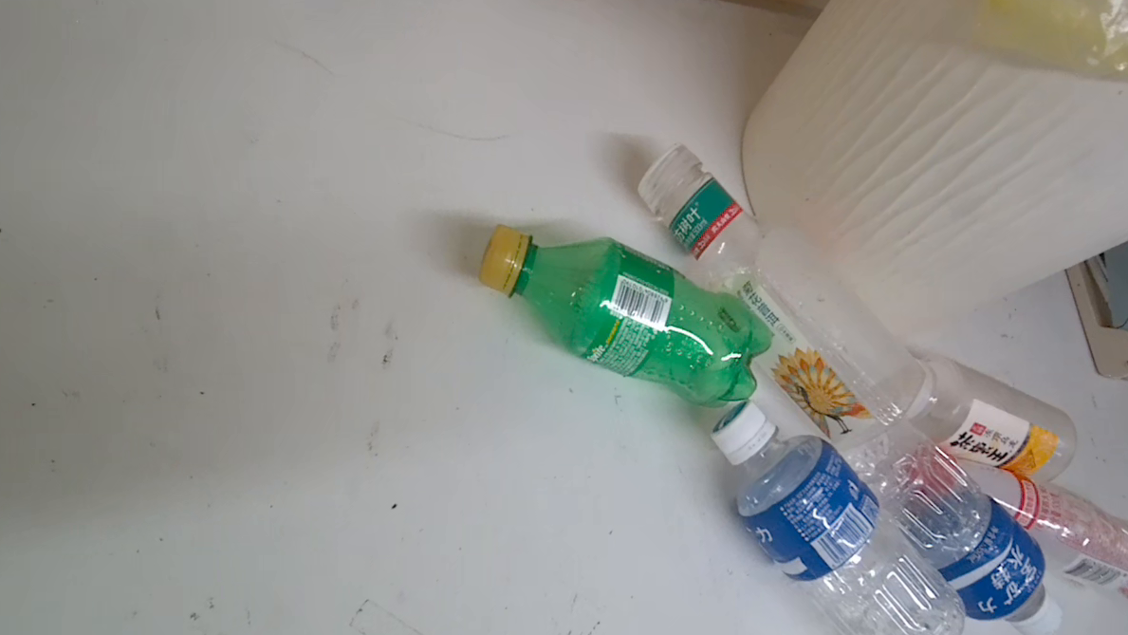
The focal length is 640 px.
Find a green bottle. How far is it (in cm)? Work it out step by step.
Pixel: (630, 318)
Edge pixels: (485, 253), (750, 362)
Apparent span = sqrt((750 - 485)^2 + (362 - 253)^2) = 287 px
True span: about 15.0 cm
Distance = focal length * true span / apparent span = 640 * 15.0 / 287 = 33.4 cm
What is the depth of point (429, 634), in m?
0.283
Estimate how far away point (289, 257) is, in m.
0.312
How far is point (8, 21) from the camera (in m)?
0.292
